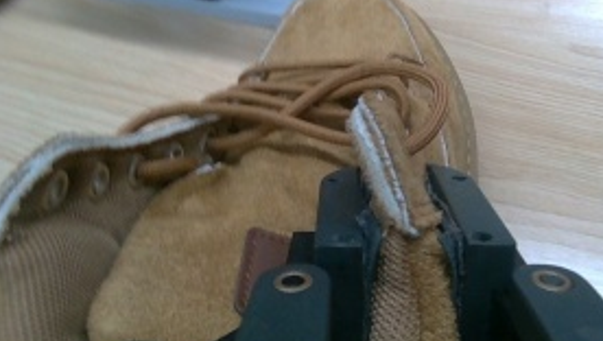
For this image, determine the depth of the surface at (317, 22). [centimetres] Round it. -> 21 centimetres from the camera.
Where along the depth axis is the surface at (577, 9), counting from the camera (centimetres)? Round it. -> Roughly 26 centimetres.
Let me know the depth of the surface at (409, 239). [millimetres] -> The camera is 83 millimetres from the surface at (409, 239).
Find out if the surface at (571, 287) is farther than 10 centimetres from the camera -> No.
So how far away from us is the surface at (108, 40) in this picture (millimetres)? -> That's 375 millimetres.
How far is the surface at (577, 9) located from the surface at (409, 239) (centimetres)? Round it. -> I get 26 centimetres.
